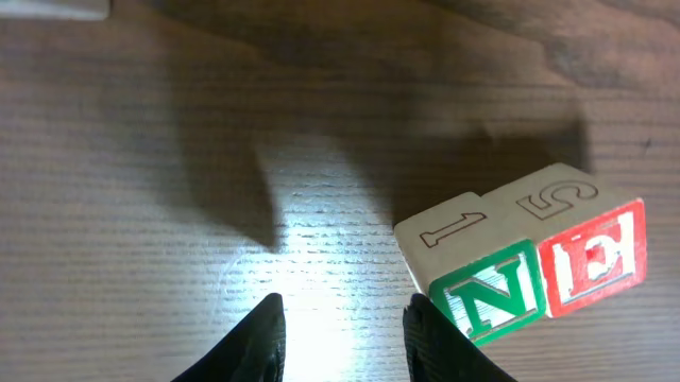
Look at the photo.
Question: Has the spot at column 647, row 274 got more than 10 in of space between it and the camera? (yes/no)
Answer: no

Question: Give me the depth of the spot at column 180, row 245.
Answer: 4.1 in

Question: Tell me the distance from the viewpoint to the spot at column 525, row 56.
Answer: 3.9 in

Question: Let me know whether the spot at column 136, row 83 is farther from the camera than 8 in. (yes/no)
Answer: no

